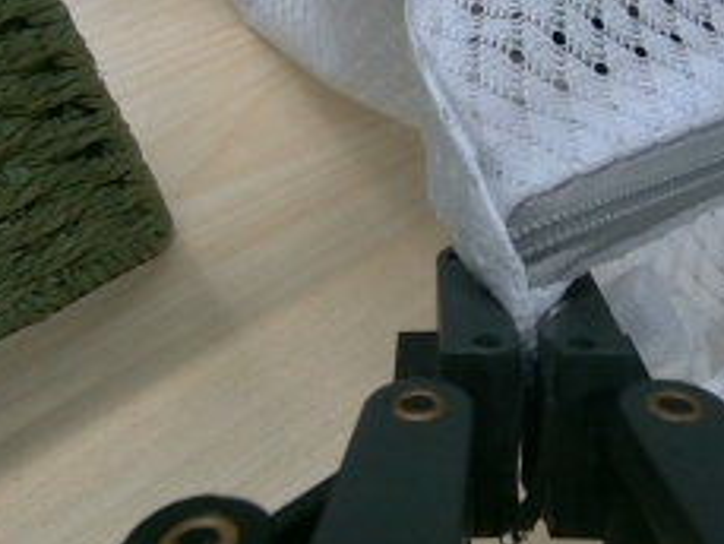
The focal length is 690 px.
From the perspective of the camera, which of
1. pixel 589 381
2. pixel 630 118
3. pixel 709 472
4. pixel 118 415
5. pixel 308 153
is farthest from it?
pixel 308 153

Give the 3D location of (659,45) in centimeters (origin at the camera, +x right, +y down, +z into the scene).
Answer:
(5.9, -4.5, 13.0)

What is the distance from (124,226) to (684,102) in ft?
0.462

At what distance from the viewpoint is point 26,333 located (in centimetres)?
19.0

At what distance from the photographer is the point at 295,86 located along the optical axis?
24.4 centimetres

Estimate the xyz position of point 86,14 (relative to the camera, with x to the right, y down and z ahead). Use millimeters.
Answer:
(-103, -97, 268)

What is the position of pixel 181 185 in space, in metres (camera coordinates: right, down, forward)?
(-0.055, -0.027, 0.219)

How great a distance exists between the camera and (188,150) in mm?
227

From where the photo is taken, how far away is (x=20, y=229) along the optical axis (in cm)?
16.7

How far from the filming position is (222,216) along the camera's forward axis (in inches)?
8.33

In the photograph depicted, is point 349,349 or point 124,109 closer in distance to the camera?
point 349,349

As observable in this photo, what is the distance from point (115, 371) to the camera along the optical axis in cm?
18.4

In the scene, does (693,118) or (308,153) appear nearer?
(693,118)

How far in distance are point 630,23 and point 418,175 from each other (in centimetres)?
10.1

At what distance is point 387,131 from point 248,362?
93mm

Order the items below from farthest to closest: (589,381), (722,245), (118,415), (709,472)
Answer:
1. (118,415)
2. (722,245)
3. (589,381)
4. (709,472)

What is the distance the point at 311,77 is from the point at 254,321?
10.0 cm

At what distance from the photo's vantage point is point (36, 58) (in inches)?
5.63

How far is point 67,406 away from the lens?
0.178 metres

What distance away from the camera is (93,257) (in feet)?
0.617

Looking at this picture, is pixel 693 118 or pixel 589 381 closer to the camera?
pixel 589 381

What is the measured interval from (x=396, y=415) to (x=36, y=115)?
0.396ft

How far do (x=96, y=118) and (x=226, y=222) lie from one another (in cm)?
5.6
